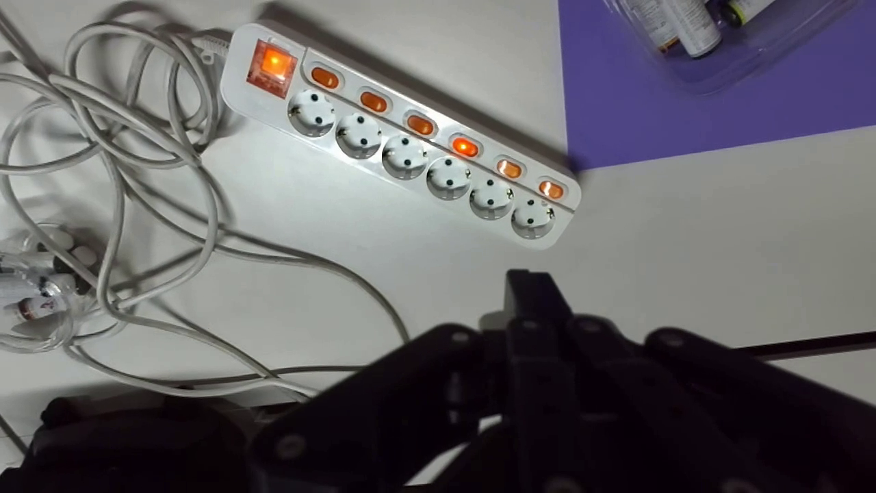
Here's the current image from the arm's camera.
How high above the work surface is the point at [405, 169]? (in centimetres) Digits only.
2.3
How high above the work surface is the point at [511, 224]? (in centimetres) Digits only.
3.3
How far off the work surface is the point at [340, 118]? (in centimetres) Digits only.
3.8
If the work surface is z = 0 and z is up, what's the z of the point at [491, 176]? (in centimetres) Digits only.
3.7
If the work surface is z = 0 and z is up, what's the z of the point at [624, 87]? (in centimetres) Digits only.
0.0
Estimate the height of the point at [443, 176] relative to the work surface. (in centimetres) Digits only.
2.2
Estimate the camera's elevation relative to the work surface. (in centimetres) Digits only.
45.0
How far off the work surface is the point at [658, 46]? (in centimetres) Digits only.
2.1
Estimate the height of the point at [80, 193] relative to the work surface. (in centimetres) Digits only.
0.0
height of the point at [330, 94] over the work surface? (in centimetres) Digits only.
3.7
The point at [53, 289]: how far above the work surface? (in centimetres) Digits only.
5.8
